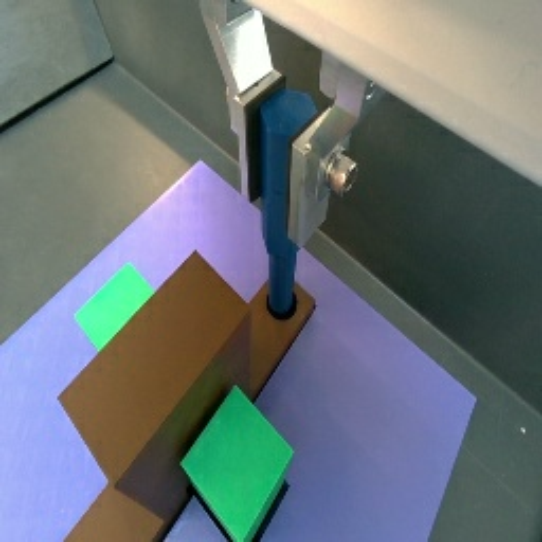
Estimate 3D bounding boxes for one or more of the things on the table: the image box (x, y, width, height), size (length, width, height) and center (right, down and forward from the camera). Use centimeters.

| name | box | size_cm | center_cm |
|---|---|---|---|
| brown block | [59, 254, 191, 267] | [5.8, 3.2, 13.4] | [-4.0, 5.9, 16.6] |

